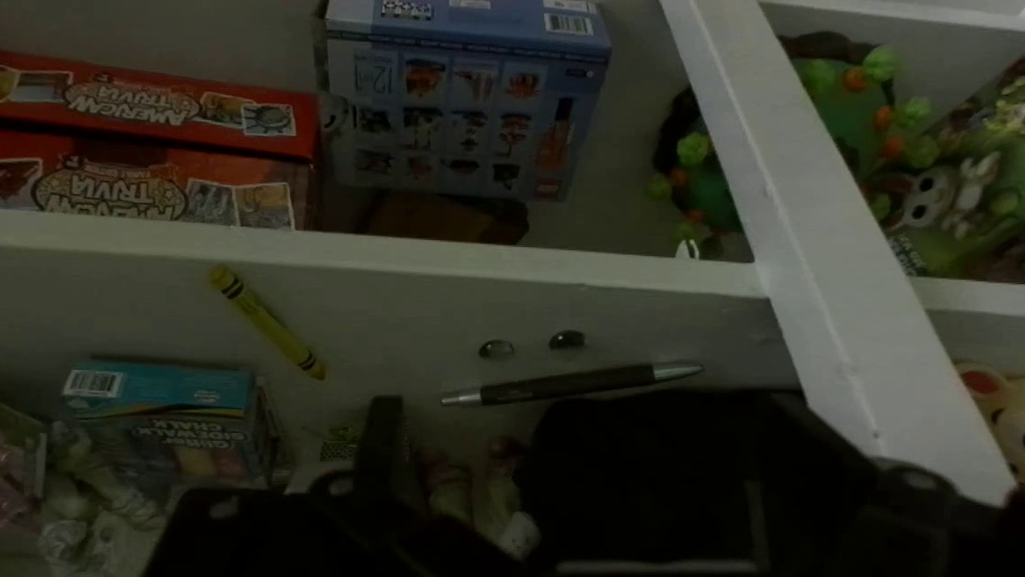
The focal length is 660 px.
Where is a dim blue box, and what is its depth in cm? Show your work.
Position in the image: (467, 77)
Endpoints: (334, 100), (596, 100)
Span in the image = 596 - 334 = 262 px
Actual span ≈ 18.4 cm
Distance from the camera = focal length · actual span / span in the image = 660 · 18.4 / 262 = 46.4 cm
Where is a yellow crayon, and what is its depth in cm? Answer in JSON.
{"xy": [231, 287], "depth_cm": 28.1}
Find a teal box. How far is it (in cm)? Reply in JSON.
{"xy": [171, 417], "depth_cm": 32.1}
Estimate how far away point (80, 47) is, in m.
0.51
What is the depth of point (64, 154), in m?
0.47
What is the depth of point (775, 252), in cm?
29.4
